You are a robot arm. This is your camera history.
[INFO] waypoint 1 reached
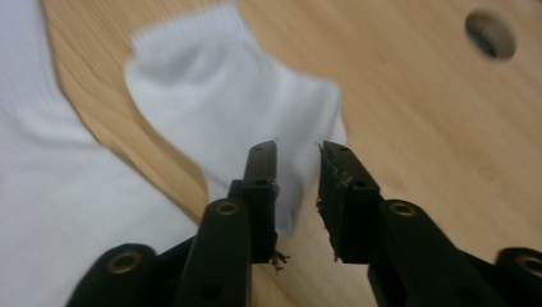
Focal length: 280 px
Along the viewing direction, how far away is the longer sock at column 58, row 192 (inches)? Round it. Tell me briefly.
5 inches or so.

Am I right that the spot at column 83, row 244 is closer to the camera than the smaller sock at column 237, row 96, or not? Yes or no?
yes

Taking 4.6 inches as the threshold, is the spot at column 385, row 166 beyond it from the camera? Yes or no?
yes

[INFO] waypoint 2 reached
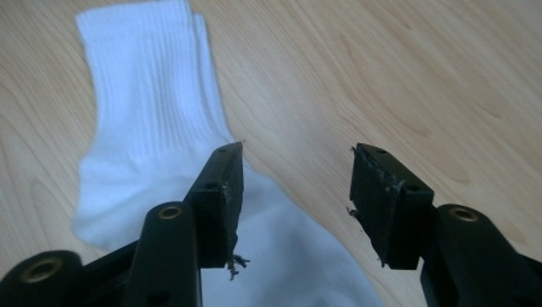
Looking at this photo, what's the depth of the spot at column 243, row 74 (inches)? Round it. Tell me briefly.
Close to 8 inches.

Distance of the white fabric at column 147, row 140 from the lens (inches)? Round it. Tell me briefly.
That's 7 inches.

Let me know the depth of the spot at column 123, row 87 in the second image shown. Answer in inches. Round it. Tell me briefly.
About 7 inches from the camera.

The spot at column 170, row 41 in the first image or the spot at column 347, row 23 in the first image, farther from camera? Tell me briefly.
The spot at column 347, row 23 in the first image, it's more distant.

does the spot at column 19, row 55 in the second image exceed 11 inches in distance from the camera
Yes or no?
no

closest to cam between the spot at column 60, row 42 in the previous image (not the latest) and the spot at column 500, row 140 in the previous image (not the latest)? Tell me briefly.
The spot at column 60, row 42 in the previous image (not the latest) sits closer.

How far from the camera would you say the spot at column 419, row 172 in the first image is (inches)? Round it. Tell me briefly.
It's about 7 inches away.

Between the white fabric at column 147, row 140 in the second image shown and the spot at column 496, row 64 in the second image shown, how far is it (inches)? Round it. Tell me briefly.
Just about 11 inches.

